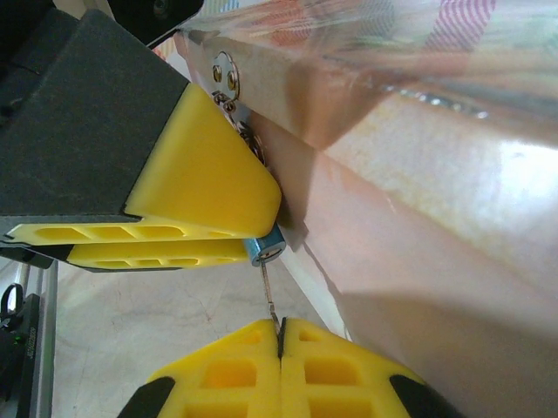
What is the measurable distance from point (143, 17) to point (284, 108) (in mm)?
104

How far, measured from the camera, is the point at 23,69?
0.075 meters

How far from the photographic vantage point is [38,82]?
7.3 centimetres

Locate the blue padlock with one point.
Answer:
(263, 251)

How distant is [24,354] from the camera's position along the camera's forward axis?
1.118ft

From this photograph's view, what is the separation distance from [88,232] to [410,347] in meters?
0.075

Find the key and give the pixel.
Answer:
[270, 301]

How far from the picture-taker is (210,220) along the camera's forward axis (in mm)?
79

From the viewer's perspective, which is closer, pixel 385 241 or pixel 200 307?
pixel 385 241

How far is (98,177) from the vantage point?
69 mm

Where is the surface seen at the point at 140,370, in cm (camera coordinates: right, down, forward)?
(-9.8, 11.7, 24.8)

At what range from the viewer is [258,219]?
0.090m

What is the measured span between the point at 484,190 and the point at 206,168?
0.057 m

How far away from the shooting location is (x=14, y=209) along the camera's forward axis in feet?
0.213

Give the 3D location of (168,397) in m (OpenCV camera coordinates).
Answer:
(-0.018, 0.032, 0.058)

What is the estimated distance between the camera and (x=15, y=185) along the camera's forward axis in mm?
66

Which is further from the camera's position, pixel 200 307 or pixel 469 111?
pixel 200 307

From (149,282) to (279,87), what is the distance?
0.283 meters
